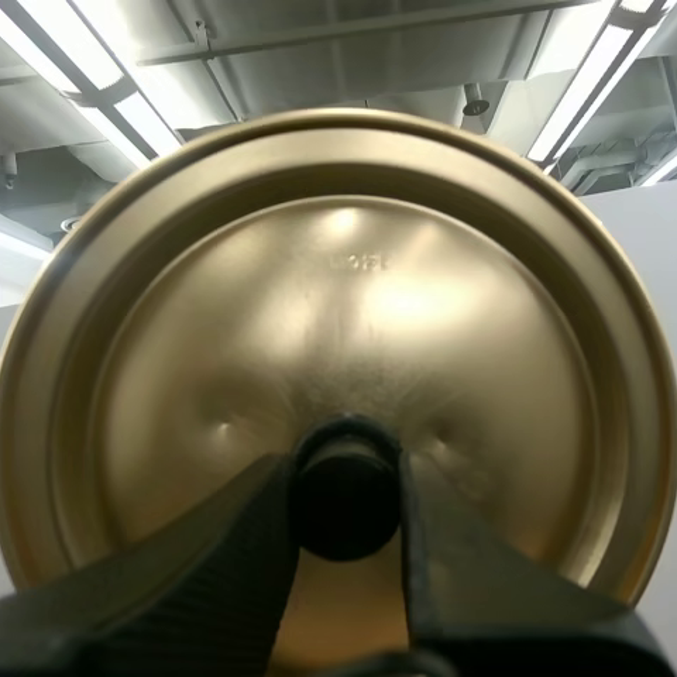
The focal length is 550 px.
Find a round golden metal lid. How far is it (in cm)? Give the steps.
Location: (310, 267)
Endpoints: (8, 344), (668, 359)
Size in the image = sqrt((668 - 8)**2 + (359 - 344)**2) = 660 px
Actual size ~ 16.0 cm
Distance from the camera = focal length * actual size / size in the image = 550 * 16.0 / 660 = 13.3 cm
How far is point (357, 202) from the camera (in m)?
0.139
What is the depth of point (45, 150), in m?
2.752
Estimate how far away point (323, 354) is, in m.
0.138
